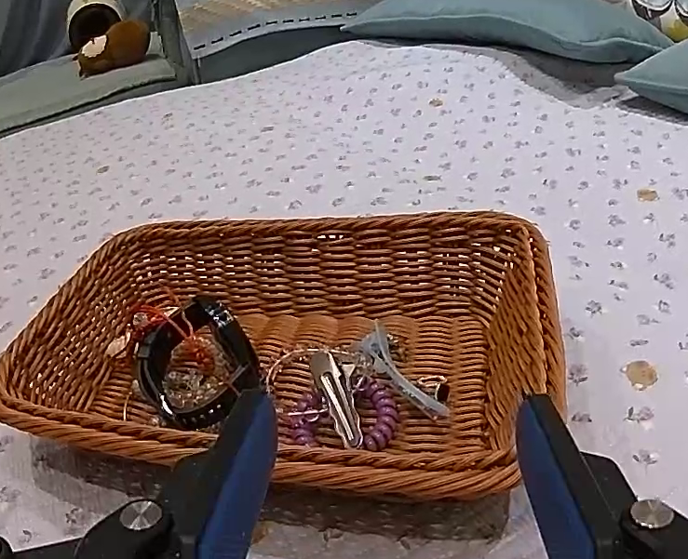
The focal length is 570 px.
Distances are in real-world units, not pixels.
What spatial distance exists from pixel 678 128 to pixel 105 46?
1380 millimetres

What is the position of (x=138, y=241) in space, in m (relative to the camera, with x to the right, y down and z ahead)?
(-0.146, -0.026, 0.386)

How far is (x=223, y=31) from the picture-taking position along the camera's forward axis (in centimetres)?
108.0

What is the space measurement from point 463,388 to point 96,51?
1.454m

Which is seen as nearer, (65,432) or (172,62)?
(65,432)

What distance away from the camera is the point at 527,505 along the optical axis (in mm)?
234

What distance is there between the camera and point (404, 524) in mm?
239

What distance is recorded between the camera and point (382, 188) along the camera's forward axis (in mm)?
541

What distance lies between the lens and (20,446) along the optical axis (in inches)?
11.50

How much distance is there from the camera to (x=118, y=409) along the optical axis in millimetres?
309

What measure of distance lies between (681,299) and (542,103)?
16.03 inches

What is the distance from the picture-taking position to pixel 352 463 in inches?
7.90

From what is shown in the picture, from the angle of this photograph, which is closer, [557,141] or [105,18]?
[557,141]

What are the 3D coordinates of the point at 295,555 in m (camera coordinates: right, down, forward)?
(-0.023, 0.122, 0.232)

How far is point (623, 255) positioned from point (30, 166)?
0.780m

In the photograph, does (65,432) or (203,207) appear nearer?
(65,432)

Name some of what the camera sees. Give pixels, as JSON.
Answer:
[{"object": "purple bead bracelet", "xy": [382, 419]}]

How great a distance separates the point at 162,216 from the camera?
0.538 m
